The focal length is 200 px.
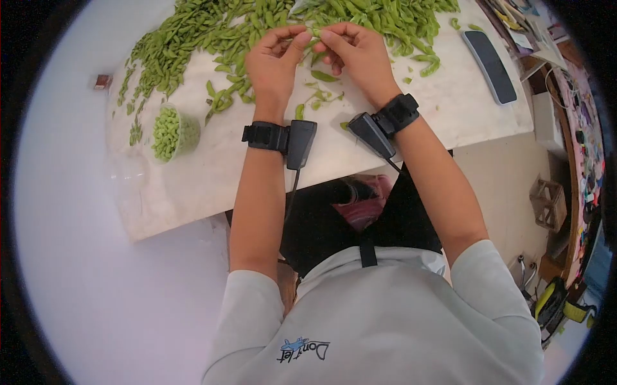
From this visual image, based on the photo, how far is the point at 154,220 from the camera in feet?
1.300

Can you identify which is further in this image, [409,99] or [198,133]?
[198,133]

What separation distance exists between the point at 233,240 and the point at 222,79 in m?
0.283

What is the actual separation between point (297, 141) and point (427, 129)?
174 millimetres

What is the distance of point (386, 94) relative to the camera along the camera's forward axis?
0.201 meters

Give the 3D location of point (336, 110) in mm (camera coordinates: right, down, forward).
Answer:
(28, -136, 270)

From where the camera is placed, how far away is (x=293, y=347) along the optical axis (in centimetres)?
19.9

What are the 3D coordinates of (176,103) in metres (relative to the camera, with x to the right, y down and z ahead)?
(-0.303, -0.211, 0.305)

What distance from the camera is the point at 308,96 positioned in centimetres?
26.9

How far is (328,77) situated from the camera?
0.836 feet

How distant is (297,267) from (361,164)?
1.129 ft

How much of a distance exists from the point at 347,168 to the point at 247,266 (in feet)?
0.685

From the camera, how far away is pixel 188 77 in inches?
11.36

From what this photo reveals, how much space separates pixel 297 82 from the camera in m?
0.269

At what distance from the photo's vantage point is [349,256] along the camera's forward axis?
16.24 inches

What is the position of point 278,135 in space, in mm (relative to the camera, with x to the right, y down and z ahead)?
(-51, -87, 246)

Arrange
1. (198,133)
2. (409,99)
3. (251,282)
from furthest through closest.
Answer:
(198,133) → (251,282) → (409,99)

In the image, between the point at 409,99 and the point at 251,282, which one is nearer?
the point at 409,99

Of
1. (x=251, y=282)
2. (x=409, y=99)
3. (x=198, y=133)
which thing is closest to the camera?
(x=409, y=99)

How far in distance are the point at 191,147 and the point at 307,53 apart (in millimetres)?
258

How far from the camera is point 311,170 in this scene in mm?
298

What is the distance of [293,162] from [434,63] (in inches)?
11.21
